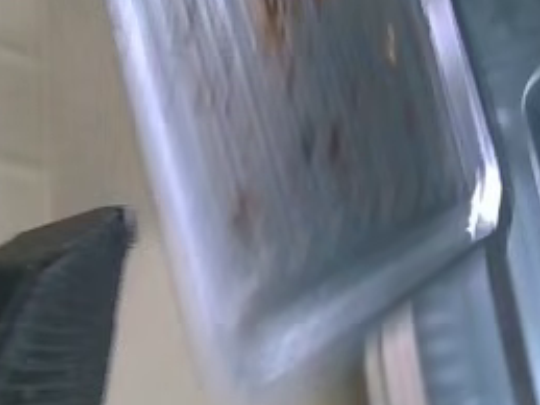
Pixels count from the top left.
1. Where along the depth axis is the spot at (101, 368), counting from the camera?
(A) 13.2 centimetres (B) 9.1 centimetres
(B) 9.1 centimetres
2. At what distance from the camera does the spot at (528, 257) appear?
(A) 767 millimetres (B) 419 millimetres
(B) 419 millimetres
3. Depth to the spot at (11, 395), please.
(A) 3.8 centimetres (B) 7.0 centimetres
(B) 7.0 centimetres
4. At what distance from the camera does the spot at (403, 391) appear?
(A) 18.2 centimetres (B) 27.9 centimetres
(B) 27.9 centimetres
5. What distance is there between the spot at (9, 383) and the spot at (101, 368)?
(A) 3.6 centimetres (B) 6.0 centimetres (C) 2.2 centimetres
(C) 2.2 centimetres
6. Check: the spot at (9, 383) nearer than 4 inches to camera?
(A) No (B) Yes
(B) Yes
